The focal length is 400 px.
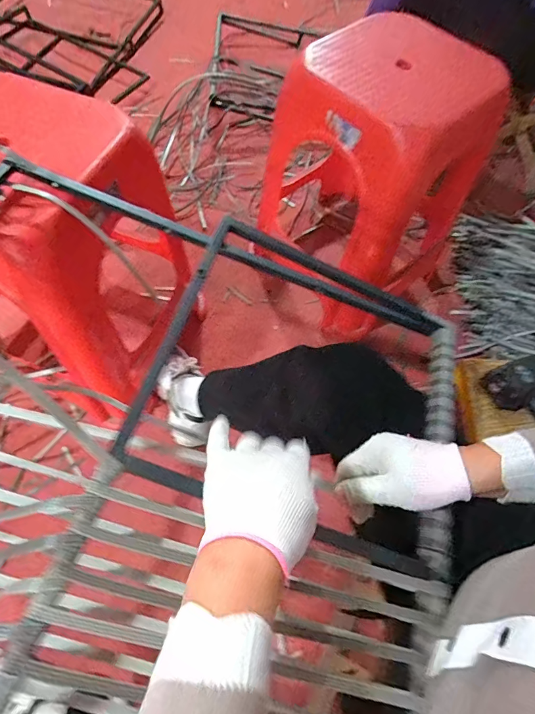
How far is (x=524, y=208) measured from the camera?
119.6 cm

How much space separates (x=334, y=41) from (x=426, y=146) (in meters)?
0.250

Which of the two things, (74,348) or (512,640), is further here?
(74,348)

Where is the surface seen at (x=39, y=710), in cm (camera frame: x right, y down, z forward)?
(-31.0, 48.1, 53.9)

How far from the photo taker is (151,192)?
65.7cm

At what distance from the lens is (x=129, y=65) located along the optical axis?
1.331 meters

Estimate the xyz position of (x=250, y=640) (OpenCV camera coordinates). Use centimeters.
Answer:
(-1.0, 15.5, 21.9)

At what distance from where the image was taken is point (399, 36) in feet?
2.280

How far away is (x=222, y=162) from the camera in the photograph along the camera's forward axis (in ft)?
4.003

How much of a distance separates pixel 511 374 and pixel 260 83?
121.0cm

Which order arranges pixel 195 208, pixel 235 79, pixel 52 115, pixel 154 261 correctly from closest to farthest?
pixel 52 115
pixel 154 261
pixel 195 208
pixel 235 79

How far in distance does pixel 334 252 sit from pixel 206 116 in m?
0.644

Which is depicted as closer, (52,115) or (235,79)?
(52,115)

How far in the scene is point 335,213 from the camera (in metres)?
1.231

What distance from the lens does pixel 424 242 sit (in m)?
1.186

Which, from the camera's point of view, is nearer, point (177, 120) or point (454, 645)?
point (454, 645)

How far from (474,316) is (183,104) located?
1.070 meters

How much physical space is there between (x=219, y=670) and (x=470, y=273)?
3.648 feet

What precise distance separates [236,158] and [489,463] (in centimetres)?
116.3

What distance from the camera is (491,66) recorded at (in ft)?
2.244

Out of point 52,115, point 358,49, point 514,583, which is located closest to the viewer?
point 514,583

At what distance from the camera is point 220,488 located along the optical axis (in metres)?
0.303

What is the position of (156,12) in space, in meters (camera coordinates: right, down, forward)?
(-0.431, -1.330, 1.569)
